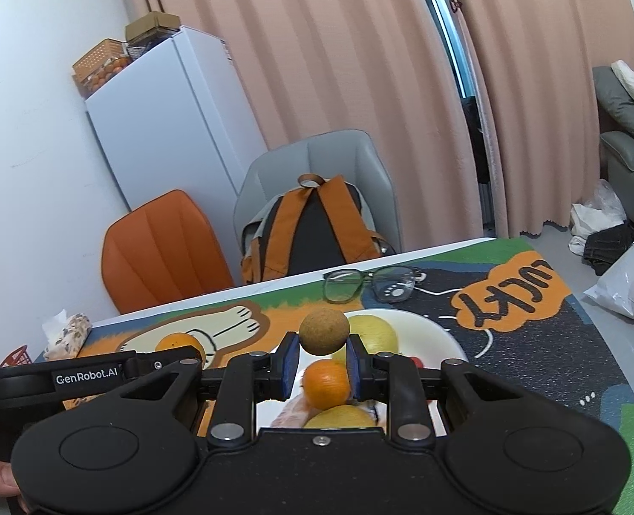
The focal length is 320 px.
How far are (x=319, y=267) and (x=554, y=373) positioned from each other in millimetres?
529

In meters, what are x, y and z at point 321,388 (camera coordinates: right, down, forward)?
(0.003, 0.099, 0.226)

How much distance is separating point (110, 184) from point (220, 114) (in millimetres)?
567

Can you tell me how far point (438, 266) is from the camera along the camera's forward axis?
1.357ft

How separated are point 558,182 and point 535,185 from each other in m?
0.169

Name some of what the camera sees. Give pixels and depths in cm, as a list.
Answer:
- tissue pack (67,335): 53.7 cm
- yellow pear (376,335): 26.1 cm
- round brown fruit (324,331): 12.6 cm

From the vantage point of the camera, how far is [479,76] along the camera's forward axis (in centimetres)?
112.9

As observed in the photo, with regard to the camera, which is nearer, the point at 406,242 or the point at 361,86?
the point at 361,86

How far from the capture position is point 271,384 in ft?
0.301

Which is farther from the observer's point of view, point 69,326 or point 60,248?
point 60,248

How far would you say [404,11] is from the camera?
1071mm

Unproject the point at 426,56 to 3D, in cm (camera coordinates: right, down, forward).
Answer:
(48.8, -91.0, 116.4)

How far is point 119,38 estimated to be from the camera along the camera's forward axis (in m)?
1.100

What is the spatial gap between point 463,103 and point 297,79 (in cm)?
82.9

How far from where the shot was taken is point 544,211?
142.5 cm

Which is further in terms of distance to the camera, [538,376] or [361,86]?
[361,86]

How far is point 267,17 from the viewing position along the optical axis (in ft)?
3.739

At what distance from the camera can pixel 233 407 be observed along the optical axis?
0.216 feet
